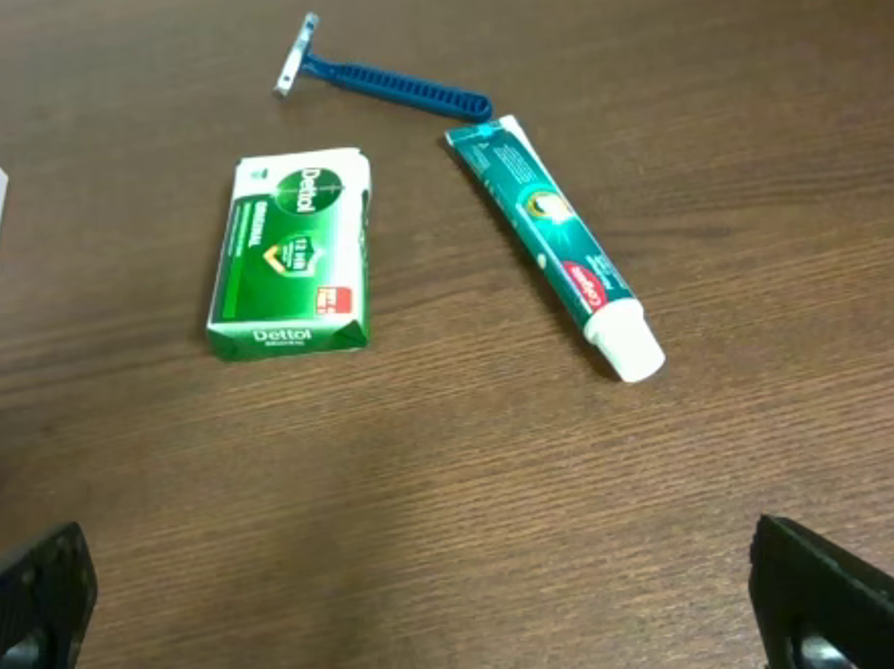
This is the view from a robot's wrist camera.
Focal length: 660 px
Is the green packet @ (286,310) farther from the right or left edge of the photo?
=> Right
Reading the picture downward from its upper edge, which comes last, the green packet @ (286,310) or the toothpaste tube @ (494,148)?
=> The green packet
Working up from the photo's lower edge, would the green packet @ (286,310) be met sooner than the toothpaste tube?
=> Yes
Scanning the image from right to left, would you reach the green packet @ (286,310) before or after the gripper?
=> After
